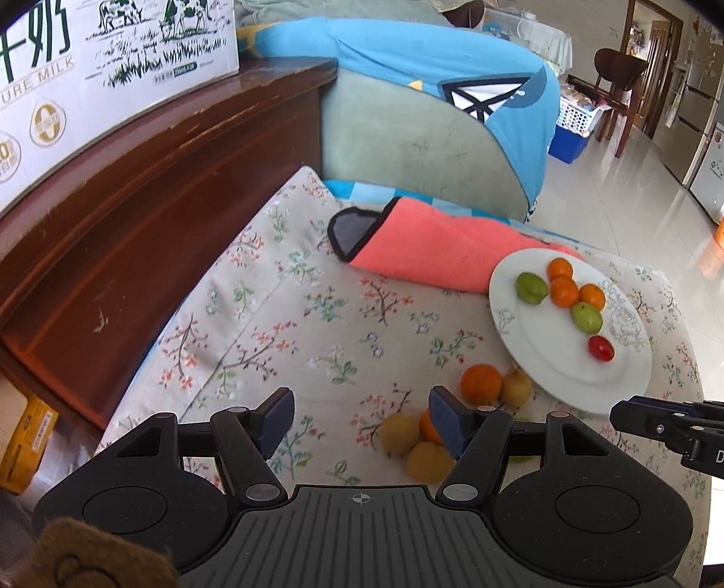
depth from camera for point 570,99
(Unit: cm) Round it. Approx. 118 cm
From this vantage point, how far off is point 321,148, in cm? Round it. Approx. 46 cm
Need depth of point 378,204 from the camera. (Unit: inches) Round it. Approx. 17 in
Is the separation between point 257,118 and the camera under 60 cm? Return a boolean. True
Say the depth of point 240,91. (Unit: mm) Approx. 228 mm
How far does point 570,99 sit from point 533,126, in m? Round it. Approx. 1.43 m
